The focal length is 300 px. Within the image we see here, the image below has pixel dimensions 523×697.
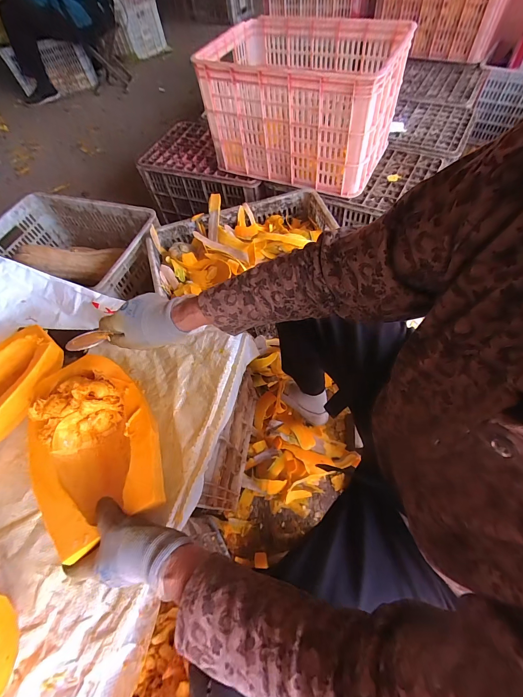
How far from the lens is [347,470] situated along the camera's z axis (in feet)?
2.498

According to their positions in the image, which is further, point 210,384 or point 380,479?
point 210,384

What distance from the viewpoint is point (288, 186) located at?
0.948 meters

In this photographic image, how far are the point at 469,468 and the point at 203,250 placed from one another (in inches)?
33.76

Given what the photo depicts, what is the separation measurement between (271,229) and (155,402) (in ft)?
2.063

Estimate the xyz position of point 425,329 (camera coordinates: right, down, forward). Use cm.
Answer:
(15.5, -1.8, 27.1)

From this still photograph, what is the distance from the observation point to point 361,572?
1.200 ft

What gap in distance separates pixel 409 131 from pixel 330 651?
54.84 inches

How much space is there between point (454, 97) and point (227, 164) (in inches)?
37.82

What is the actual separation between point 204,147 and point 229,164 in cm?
19.9

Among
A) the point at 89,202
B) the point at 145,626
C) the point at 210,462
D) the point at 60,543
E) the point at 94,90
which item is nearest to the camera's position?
the point at 60,543

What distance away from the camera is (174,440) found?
19.16 inches

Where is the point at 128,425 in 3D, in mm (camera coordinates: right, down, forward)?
(-182, 105, 419)

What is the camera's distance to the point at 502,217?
174mm

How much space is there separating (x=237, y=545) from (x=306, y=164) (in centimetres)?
106.0

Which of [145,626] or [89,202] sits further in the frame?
[89,202]

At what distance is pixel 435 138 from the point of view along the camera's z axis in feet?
3.281

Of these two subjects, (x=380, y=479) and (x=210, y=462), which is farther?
(x=210, y=462)

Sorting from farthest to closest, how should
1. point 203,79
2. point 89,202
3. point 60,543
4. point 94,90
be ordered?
point 94,90, point 89,202, point 203,79, point 60,543

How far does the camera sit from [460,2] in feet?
3.871

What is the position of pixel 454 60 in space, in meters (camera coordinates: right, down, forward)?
(0.865, -1.286, 1.267)

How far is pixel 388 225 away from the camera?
258 mm

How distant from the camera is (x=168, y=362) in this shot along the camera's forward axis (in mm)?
575
